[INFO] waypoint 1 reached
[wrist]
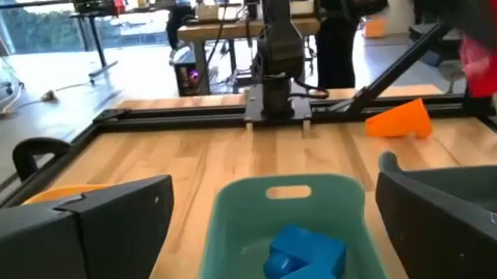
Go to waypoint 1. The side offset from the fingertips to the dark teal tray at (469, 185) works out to 258 millimeters to the right.
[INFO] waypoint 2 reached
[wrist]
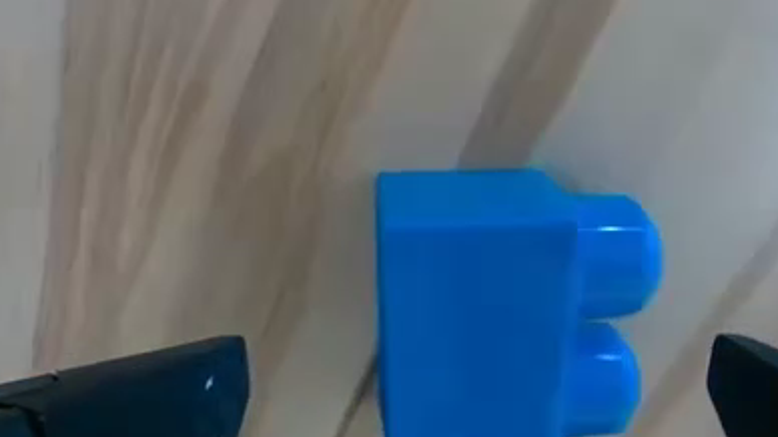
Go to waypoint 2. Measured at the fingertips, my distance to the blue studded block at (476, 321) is 19 millimeters.
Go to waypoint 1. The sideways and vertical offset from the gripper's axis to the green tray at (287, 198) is 36 millimeters to the right and 139 millimeters down.
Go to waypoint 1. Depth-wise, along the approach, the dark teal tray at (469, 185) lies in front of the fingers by 255 millimeters.
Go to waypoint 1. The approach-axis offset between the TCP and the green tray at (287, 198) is 219 millimeters.
